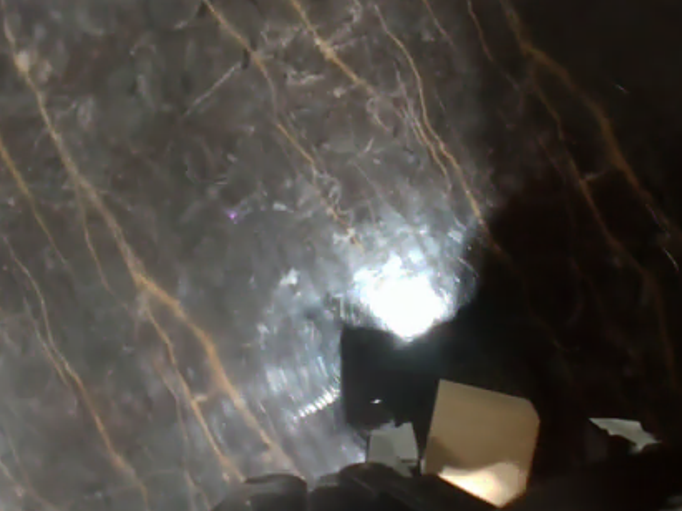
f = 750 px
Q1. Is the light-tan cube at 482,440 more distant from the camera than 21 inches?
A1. no

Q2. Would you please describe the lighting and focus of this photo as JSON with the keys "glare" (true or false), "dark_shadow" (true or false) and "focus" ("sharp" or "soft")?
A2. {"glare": true, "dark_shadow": true, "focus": "soft"}

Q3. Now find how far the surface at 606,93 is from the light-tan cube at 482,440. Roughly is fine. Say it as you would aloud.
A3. four inches

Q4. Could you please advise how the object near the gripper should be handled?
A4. Please grip it gently but firmly by two opposite sides and keep it level while lifting.

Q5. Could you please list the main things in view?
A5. Tan block, dark gripper, veined dark surface

